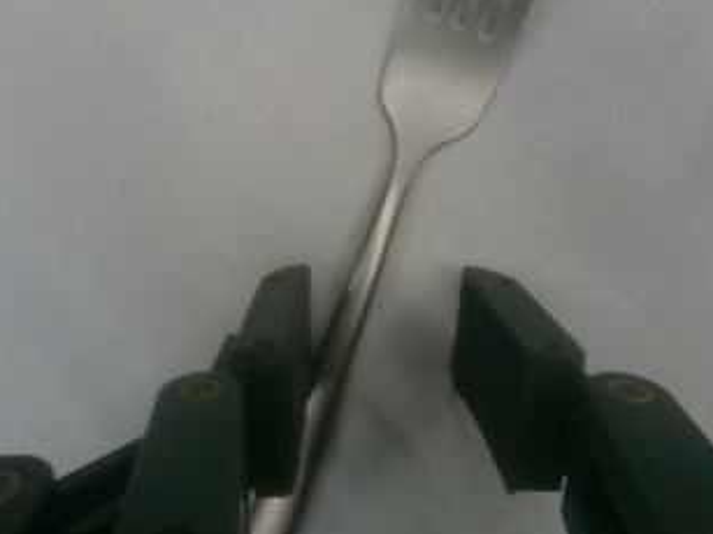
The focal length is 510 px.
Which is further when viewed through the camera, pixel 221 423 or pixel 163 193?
pixel 163 193

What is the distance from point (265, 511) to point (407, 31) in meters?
0.101

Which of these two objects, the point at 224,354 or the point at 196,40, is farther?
the point at 196,40

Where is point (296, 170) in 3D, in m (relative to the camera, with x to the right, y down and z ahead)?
(-0.013, -0.021, 0.109)

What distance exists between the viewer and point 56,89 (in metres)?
0.107

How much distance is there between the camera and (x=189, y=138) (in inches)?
4.25

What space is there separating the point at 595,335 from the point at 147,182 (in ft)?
0.339

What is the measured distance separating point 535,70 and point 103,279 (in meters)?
0.104

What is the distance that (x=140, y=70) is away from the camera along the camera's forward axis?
10.7 cm

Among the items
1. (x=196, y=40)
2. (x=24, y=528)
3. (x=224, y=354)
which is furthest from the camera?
(x=196, y=40)

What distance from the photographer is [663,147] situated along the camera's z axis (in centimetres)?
11.1

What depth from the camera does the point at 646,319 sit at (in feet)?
0.367

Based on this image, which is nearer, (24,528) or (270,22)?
(24,528)

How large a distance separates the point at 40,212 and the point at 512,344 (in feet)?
0.329

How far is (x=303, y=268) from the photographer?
0.352 feet

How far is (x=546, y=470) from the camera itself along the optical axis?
0.072 m

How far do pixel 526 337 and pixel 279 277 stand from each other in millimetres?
51

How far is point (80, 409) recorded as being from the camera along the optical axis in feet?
0.358

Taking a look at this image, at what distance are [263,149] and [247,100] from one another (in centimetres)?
1.1

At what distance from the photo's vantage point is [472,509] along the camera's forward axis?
112 millimetres

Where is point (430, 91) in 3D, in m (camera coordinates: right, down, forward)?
(0.016, -0.037, 0.108)

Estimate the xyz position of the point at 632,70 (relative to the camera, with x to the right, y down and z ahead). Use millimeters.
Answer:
(59, -42, 110)

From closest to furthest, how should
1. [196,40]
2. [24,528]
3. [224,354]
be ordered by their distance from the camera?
[24,528] < [224,354] < [196,40]
